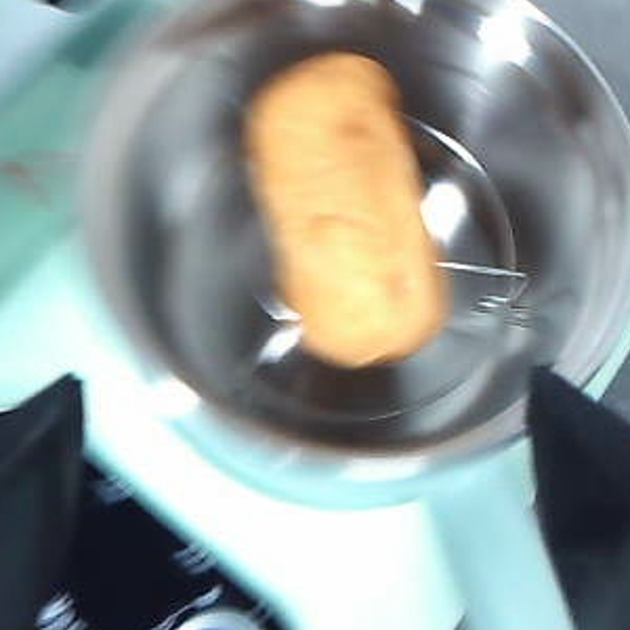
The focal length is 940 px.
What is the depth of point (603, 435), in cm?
10.1
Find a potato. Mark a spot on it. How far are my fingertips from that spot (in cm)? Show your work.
Where the fingertips would meet: at (309, 403), depth ≈ 12.3 cm
Potato: at (345, 213), depth ≈ 25.2 cm
Forward = object depth − fingertip depth = 25.2 − 12.3 = 12.9 cm
Right of the fingertips ≈ 1.1 cm
Down from the fingertips ≈ -2.0 cm
Distance = √(forward² + right² + down²) = √(12.9² + 1.1² + (-2.0)²) = 13.1 cm
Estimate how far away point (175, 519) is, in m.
0.297
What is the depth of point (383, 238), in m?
0.251
